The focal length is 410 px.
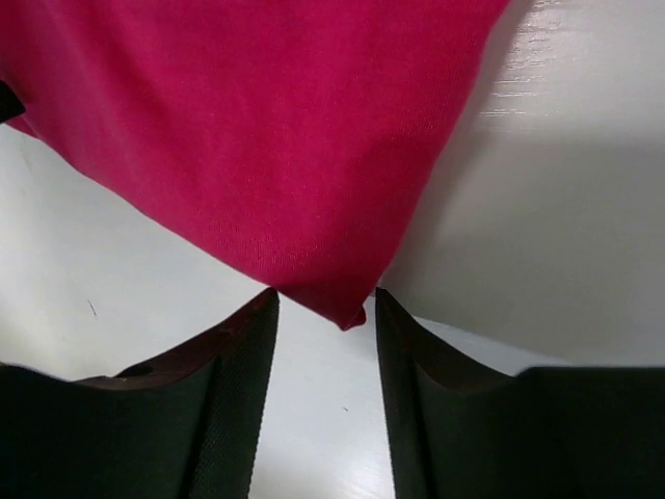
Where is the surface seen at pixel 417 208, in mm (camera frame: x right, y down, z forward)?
(23, -12, 126)

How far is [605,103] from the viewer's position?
9.1 cm

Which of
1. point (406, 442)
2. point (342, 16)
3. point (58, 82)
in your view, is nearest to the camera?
point (406, 442)

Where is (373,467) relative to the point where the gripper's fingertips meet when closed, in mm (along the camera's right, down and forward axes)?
(22, 92, 54)

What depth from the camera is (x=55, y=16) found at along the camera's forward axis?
135 mm

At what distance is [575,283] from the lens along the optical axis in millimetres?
113

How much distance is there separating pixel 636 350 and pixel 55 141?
0.227 meters

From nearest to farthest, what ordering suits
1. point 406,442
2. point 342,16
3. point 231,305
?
point 406,442 → point 342,16 → point 231,305

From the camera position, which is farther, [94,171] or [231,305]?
[231,305]

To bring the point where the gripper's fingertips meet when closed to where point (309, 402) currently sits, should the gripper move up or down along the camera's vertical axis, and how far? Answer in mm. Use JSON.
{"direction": "down", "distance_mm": 59}

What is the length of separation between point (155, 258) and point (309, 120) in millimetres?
139

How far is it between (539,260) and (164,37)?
0.414 ft

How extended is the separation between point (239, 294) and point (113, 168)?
74mm

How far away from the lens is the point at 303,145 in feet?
0.378

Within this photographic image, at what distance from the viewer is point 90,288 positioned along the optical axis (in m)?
0.265

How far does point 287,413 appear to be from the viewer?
0.219 m

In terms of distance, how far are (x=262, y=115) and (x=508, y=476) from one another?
0.107 metres

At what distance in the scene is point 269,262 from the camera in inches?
5.35

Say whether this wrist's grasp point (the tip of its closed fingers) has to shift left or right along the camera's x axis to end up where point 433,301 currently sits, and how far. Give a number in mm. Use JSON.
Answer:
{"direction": "right", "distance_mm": 37}

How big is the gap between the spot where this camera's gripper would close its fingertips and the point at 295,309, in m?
0.031

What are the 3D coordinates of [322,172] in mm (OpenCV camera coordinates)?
(-5, -21, 116)

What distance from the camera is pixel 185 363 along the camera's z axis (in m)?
0.082

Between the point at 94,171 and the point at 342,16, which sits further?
the point at 94,171

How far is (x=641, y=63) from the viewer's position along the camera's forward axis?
0.085m

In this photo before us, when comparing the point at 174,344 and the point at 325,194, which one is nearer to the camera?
the point at 325,194

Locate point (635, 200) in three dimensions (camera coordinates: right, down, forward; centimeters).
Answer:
(7.1, -1.1, 9.7)

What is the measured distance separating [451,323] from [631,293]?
5.3 cm
